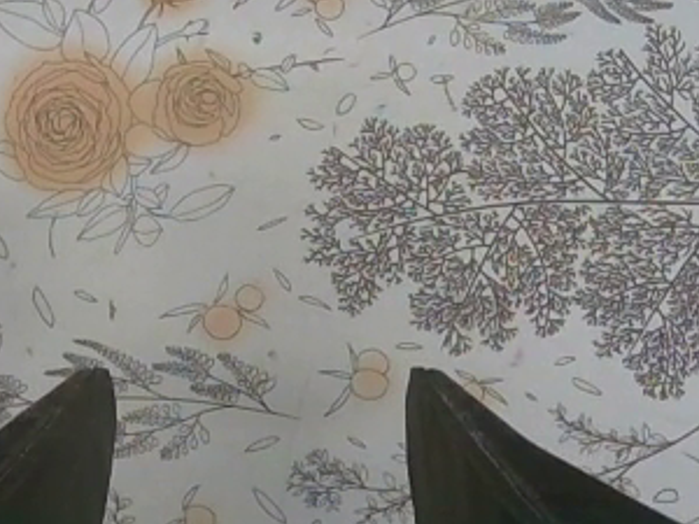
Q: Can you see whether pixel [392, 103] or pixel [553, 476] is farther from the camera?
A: Pixel [392, 103]
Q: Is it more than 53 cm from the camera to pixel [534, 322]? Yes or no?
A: No
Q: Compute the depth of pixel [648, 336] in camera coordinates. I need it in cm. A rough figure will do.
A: 27 cm
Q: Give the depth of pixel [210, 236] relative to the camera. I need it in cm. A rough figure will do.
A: 27 cm
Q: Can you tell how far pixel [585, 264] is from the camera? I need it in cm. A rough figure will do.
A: 27 cm
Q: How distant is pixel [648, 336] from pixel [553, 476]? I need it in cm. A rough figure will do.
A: 19 cm
